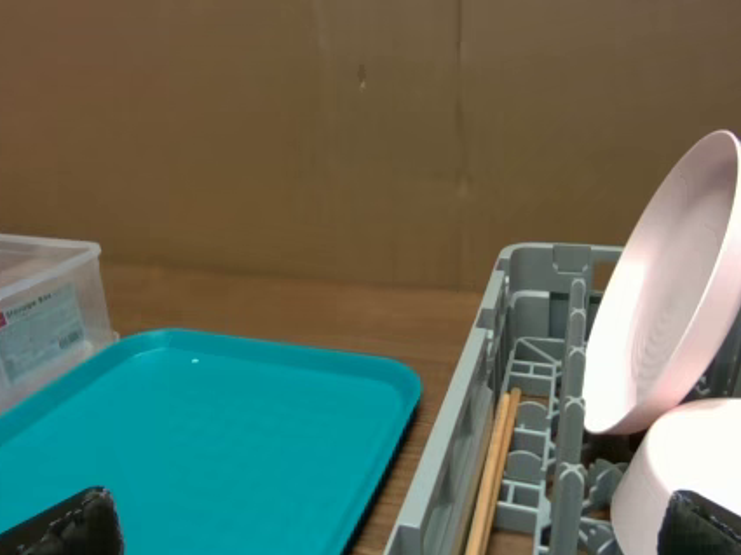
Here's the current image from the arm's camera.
(1) Can you tell me the distance from the gripper's fingers to the wooden stick near (509, 402), in m? Leave out the unit.
Solution: 0.318
